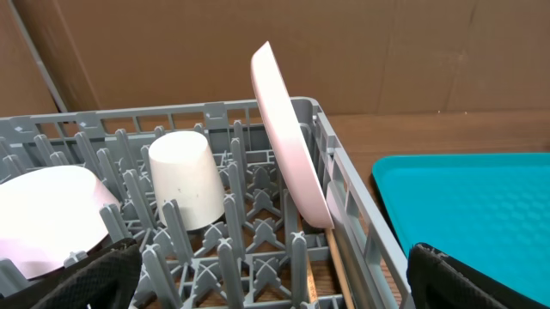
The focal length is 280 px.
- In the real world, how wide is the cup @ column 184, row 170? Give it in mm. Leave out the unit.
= 63
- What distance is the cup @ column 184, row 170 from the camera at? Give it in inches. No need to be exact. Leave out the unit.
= 10
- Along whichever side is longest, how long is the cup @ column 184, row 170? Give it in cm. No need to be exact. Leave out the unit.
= 10
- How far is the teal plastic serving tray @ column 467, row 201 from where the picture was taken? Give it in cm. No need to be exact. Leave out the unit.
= 35
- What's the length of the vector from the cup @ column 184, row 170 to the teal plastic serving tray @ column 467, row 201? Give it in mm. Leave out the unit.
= 339
